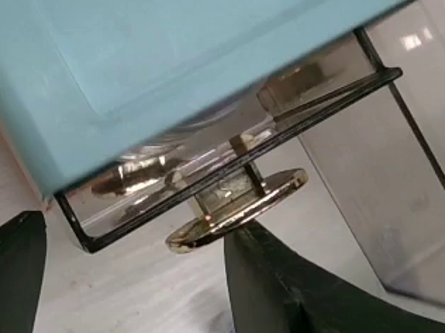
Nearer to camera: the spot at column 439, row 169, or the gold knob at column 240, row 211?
the gold knob at column 240, row 211
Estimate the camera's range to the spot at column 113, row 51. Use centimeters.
about 11 centimeters
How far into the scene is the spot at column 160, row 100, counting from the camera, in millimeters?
about 105 millimeters
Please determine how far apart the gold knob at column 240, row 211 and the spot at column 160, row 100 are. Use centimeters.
about 5 centimeters
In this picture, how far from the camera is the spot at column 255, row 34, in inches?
about 5 inches
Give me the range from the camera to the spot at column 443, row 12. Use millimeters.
about 315 millimeters
